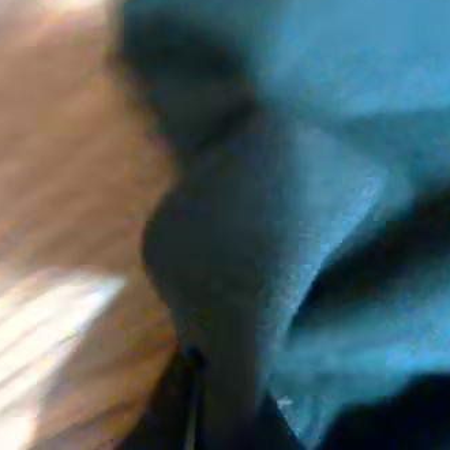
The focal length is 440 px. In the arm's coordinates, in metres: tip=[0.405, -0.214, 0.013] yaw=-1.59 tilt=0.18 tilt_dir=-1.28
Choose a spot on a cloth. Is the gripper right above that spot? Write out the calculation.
Cloth: pixel (225, 299)
Spot straight below the gripper: (197, 310)
Gap right in the image ≈ 0.005 m
Gap up in the image ≈ 0.013 m
Image right, in the arm's axes = (cos(yaw), sin(yaw)) = (cos(-1.59), sin(-1.59)) = (-0.019, -1.000)
Image up, in the arm's axes = (-sin(yaw), cos(yaw)) = (1.000, -0.019)
Move = gap right × image right + gap up × image up = 0.005 × (-0.019, -1.000) + 0.013 × (1.000, -0.019) = (0.013, -0.005) m
New position = tip + move = (0.405, -0.214) + (0.013, -0.005) = (0.418, -0.219) m
Distance to move = √(0.013² + (-0.005)²) = 0.014 m
Lined up (within 0.02 m)? 0.014 < 0.02, so yes
